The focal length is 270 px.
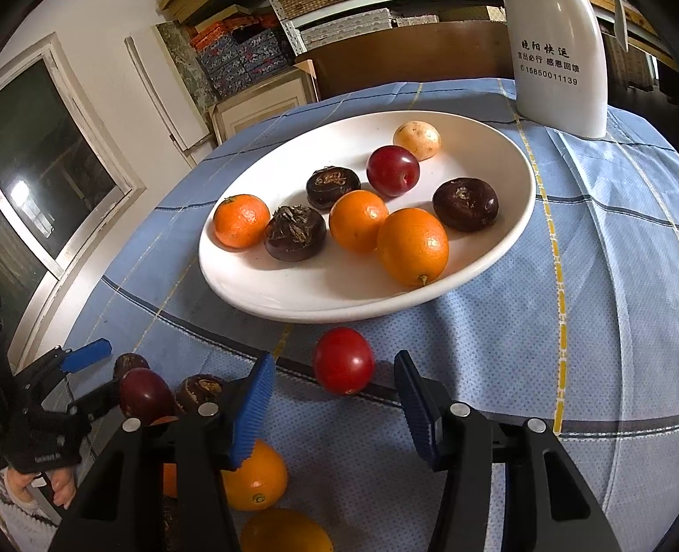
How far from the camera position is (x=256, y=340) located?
0.164m

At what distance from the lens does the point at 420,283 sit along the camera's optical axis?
0.124m

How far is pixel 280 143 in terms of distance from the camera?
0.415 metres

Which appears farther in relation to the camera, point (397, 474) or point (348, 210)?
point (348, 210)

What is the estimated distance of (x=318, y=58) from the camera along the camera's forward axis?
0.900 metres

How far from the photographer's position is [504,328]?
118mm

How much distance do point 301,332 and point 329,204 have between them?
0.324ft

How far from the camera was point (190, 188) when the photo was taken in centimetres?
43.4

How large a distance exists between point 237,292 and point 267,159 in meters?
0.181

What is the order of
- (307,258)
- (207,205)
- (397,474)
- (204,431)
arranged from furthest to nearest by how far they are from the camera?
(207,205)
(307,258)
(397,474)
(204,431)

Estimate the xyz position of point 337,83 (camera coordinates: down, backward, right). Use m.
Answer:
(-0.818, -0.958, -0.004)

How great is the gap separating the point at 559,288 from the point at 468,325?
0.062m

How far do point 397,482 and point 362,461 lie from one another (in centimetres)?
1.9

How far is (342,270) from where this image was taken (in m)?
0.165

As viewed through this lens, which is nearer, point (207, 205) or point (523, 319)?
point (523, 319)

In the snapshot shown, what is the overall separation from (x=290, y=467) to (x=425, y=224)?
0.133 meters

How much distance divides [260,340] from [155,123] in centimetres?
145.3

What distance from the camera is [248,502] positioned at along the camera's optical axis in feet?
0.246

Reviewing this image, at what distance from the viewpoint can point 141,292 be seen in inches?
10.50

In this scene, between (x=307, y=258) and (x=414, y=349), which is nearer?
(x=414, y=349)

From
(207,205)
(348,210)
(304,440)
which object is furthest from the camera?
(207,205)

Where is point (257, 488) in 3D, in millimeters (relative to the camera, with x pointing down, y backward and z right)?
(81, -78, -32)

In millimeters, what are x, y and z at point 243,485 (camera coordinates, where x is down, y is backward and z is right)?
(80, -78, -37)
